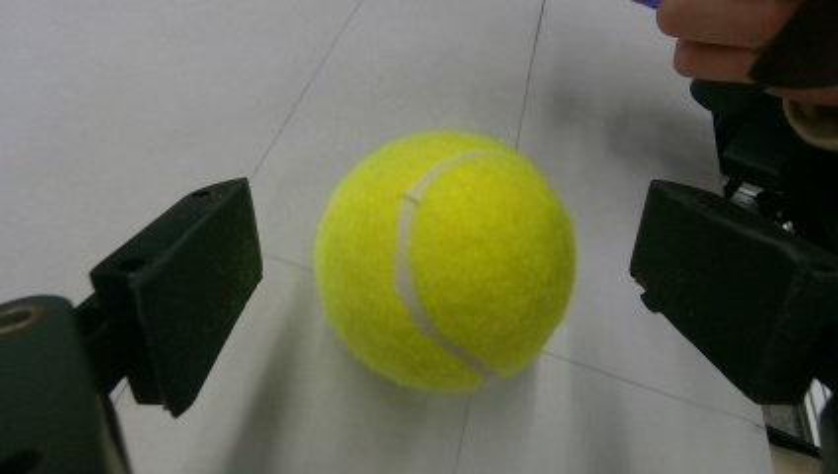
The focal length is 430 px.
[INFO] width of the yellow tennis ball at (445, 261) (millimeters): 60
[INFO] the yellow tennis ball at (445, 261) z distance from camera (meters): 0.083
